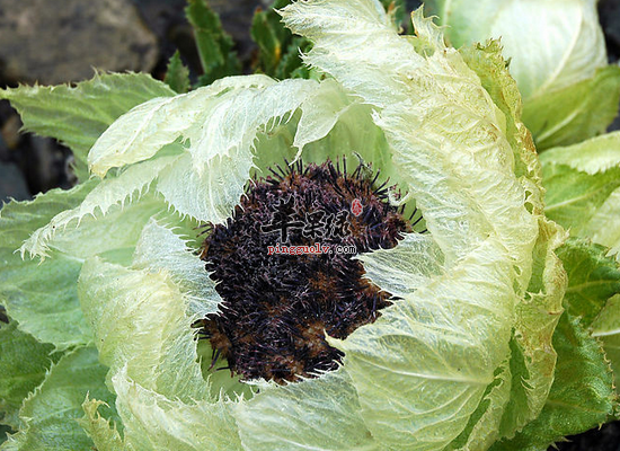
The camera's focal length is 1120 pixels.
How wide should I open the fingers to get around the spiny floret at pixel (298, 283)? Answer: Maybe 5.2 centimetres.
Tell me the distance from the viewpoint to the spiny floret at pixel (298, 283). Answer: Around 24.0 centimetres.
